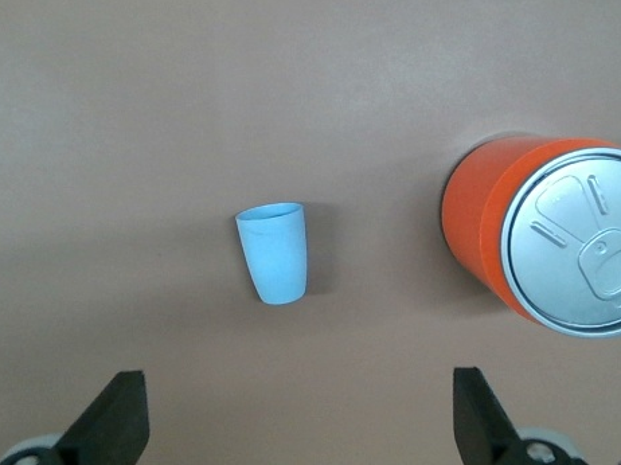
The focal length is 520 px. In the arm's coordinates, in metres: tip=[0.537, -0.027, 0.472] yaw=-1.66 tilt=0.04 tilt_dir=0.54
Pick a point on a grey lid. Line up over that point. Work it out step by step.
Grey lid: at (596, 231)
Where the gripper would land: (331, 202)
Error right in the image ≈ 0.230 m
Error up in the image ≈ -0.005 m
Image right, in the arm's axes = (cos(yaw), sin(yaw)) = (cos(-1.66), sin(-1.66)) = (-0.089, -0.996)
Image up, in the arm's axes = (-sin(yaw), cos(yaw)) = (0.996, -0.089)
Move = error right × image right + error up × image up = 0.230 × (-0.089, -0.996) + (-0.005) × (0.996, -0.089) = (-0.025, -0.229) m
New position = tip + move = (0.537, -0.027) + (-0.025, -0.229) = (0.512, -0.256) m
Length of the move = √((-0.025)² + (-0.229)²) = 0.230 m
Already lined up (within 0.02 m)? 0.230 ≥ 0.02, so no
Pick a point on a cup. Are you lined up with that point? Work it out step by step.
Cup: at (270, 229)
Where the gripper would land: (331, 202)
Error right in the image ≈ -0.066 m
Error up in the image ≈ -0.021 m
Image right, in the arm's axes = (cos(yaw), sin(yaw)) = (cos(-1.66), sin(-1.66)) = (-0.089, -0.996)
Image up, in the arm's axes = (-sin(yaw), cos(yaw)) = (0.996, -0.089)
Move = error right × image right + error up × image up = -0.066 × (-0.089, -0.996) + (-0.021) × (0.996, -0.089) = (-0.015, 0.068) m
New position = tip + move = (0.537, -0.027) + (-0.015, 0.068) = (0.522, 0.041) m
Length of the move = √((-0.015)² + 0.068²) = 0.070 m
Lined up (within 0.02 m)? 0.070 ≥ 0.02, so no
